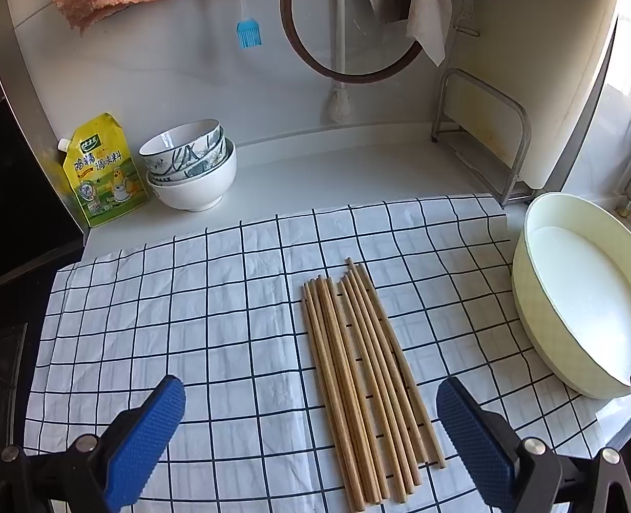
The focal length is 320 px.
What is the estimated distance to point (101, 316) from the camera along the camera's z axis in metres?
0.33

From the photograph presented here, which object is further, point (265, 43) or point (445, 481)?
point (265, 43)

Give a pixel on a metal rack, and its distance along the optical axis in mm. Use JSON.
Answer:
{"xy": [481, 137], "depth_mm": 433}

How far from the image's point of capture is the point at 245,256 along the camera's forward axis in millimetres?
372

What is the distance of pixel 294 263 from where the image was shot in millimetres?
366

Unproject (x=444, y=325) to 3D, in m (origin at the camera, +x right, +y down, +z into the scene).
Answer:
(0.136, 0.070, 0.306)

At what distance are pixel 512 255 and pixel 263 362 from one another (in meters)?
0.34

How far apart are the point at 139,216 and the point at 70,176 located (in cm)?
14.9

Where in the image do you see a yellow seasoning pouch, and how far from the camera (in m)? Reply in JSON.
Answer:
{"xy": [101, 172], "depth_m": 0.416}

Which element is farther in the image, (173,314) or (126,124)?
(126,124)

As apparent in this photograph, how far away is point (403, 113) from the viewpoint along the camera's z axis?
1.704 ft

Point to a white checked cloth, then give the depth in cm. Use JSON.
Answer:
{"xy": [209, 316], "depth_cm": 32.5}

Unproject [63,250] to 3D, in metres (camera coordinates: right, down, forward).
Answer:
(-0.435, -0.025, 0.415)

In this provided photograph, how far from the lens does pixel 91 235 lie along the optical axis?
439 millimetres

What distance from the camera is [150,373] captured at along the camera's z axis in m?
0.28

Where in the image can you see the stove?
(6,382)

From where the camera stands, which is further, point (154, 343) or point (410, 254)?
point (410, 254)

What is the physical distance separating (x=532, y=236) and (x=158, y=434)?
0.45 metres

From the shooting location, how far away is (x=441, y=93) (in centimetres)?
48.4

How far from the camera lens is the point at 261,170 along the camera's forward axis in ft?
1.67

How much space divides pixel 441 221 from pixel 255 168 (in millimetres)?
310
